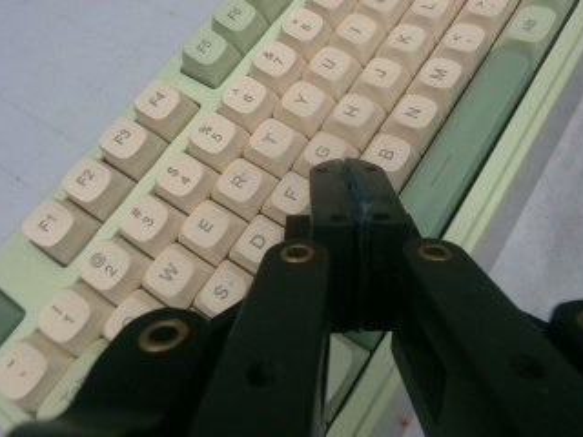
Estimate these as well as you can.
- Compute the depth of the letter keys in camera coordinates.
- about 14.0 centimeters
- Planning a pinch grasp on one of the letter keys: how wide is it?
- about 1.8 centimeters
